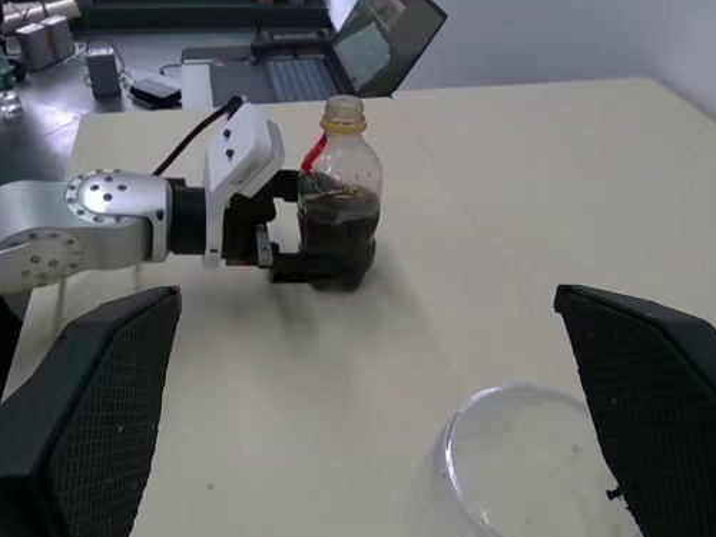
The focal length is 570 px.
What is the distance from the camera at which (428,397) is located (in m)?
0.383

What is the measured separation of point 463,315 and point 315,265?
121mm

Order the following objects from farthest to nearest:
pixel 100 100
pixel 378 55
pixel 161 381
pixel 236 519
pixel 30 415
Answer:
pixel 100 100 → pixel 378 55 → pixel 236 519 → pixel 161 381 → pixel 30 415

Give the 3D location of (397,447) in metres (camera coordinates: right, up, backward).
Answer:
(0.023, -0.109, -0.353)

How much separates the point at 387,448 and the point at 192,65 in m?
0.894

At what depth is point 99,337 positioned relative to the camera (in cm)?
7.2

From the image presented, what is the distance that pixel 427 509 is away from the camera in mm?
326

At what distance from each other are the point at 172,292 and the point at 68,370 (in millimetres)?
33

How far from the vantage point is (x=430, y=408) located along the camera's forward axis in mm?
376

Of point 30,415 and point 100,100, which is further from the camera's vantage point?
point 100,100

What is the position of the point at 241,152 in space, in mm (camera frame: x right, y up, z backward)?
(-69, 68, -326)

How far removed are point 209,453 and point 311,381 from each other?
8.1 cm

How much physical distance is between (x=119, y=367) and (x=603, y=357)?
0.073 m

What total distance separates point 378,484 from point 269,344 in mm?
124

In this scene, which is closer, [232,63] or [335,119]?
[335,119]

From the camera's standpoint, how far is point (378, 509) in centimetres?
32.3

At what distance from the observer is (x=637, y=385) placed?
84mm

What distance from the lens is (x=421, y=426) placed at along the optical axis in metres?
0.366

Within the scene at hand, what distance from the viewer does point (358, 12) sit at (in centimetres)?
100.5

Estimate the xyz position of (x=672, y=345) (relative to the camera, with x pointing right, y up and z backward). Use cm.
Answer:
(4.1, -1.0, -7.7)

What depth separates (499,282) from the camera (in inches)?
18.71

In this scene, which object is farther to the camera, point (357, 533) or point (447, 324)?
point (447, 324)

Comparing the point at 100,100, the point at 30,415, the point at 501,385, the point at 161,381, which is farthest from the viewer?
the point at 100,100
